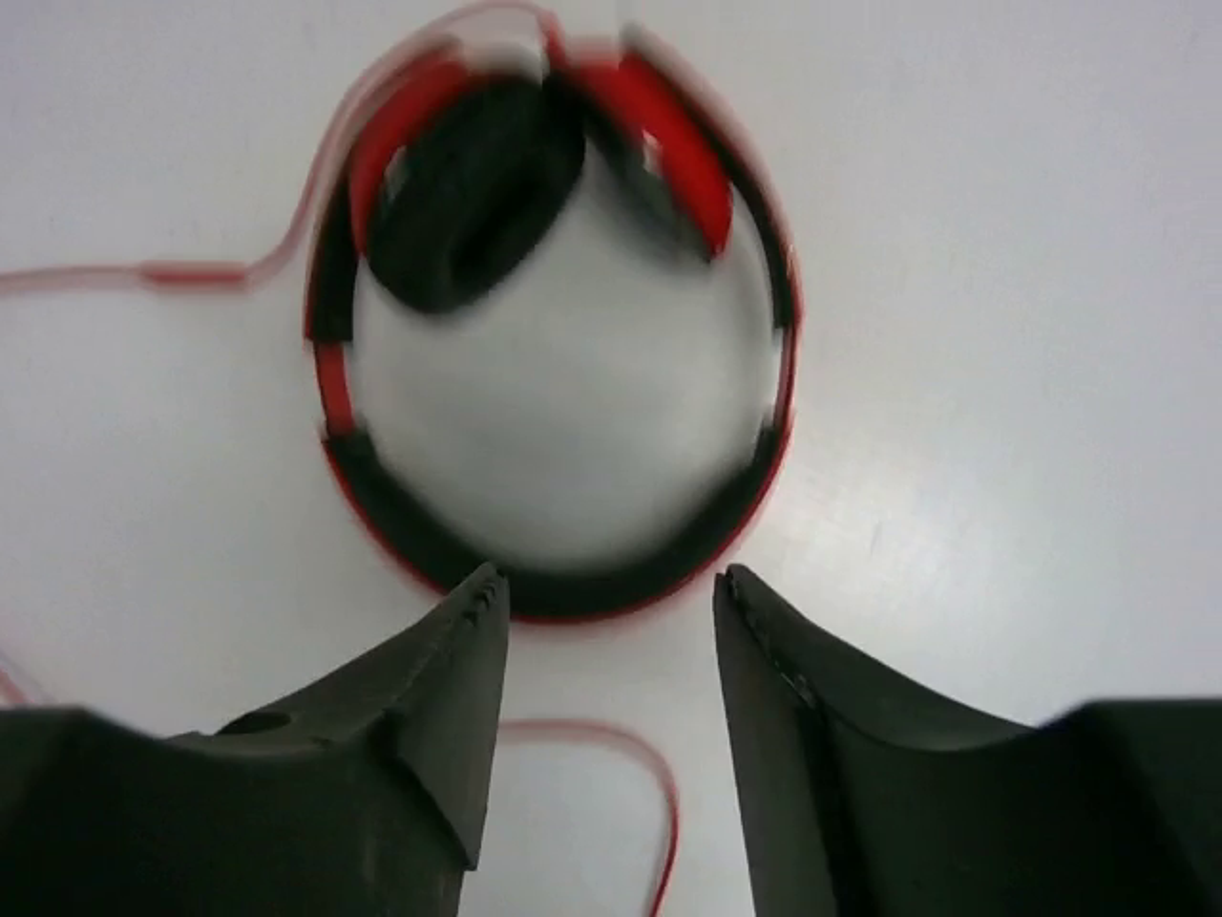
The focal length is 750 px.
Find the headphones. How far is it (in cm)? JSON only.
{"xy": [461, 172], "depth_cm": 23.0}
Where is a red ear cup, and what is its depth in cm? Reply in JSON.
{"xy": [659, 151], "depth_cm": 23.3}
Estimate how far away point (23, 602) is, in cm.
30.6
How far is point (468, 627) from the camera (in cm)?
10.8
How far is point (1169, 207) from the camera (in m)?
0.287
